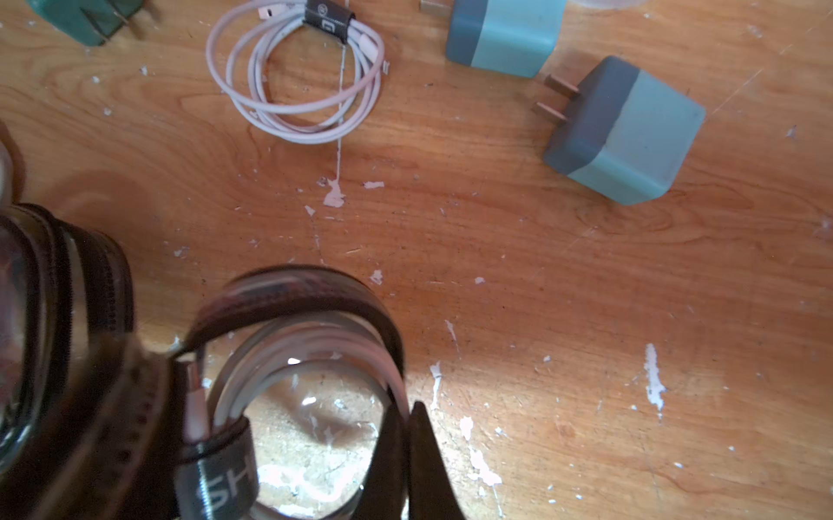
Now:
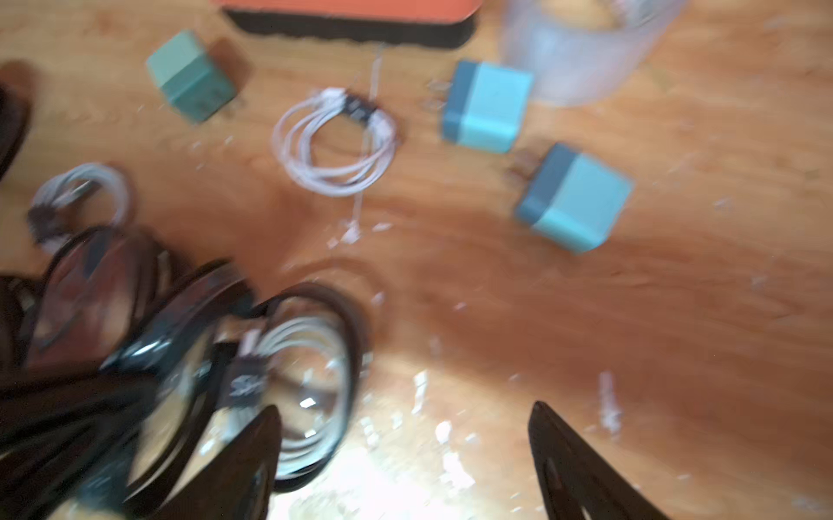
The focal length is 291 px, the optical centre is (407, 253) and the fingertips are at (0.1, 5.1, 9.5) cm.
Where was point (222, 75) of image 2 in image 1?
out of view
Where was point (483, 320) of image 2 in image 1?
[507, 296]
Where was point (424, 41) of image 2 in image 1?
out of view
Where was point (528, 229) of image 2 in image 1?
[564, 179]
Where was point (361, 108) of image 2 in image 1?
[331, 17]
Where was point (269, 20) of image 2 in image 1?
out of view
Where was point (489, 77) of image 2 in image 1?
out of view
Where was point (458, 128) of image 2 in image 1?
[474, 44]
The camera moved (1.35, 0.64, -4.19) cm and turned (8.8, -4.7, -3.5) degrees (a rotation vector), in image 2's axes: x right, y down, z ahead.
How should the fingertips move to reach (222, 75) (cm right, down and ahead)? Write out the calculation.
Same point in image 1: out of view, so can't triangulate
Depth: about 21.3 cm
Right of the camera: about -13.5 cm
Down from the camera: about -12.2 cm
Offset = (right, down, depth) - fingertips = (-13.5, -12.2, 21.3) - (0.1, 5.1, 9.5) = (-13.6, -17.3, 11.8) cm
Between the fingers? no
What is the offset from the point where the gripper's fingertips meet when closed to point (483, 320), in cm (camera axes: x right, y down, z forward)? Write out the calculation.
Same point in image 1: (507, 296)
Lens distortion: small
Without the rotation = (507, 296) rotated by (-8.8, 4.7, 3.5) degrees = (535, 353)
Disparity in x = 535 - 483 = 52 px
Pixels from centre = 535 - 407 = 128 px
Depth = (focal length * move right - pixels from centre * move ahead) / disparity = (291 * 1.35 - 128 * (-4.19)) / 52 = (392.85 - (-536.32)) / 52 = 929.17 / 52 = 17.9 cm
Right of the camera: about 4.7 cm
Down from the camera: about 3.9 cm
Offset = (right, down, depth) - fingertips = (4.7, 3.9, 17.9) - (0.1, 5.1, 9.5) = (4.6, -1.2, 8.4) cm
Between the fingers? no
